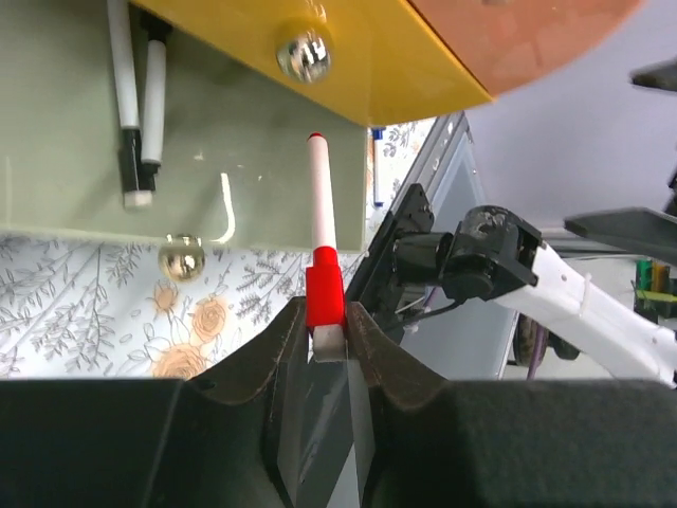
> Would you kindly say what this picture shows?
A dark gripper holds a white marker with a red cap above a pale green drawer or tray on a floral cloth.
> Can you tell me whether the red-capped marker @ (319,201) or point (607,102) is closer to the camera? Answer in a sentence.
Measured from the camera, the closer of the red-capped marker @ (319,201) and point (607,102) is the red-capped marker @ (319,201).
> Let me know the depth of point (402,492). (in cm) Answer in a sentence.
From the viewpoint of this photo, point (402,492) is 4.9 cm away.
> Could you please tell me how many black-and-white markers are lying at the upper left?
Two markers.
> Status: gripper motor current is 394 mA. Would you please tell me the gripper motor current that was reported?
394 mA.
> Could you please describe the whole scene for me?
A gripper at the bottom holds a red and white marker over a pale green, open container with black-and-white markers in it. A yellow piece with a shiny round knob and a peach-coloured surface are above it, and a white cloth with a flower and leaf pattern lies underneath. On the right there is a white and black robot arm beside a grey surface.
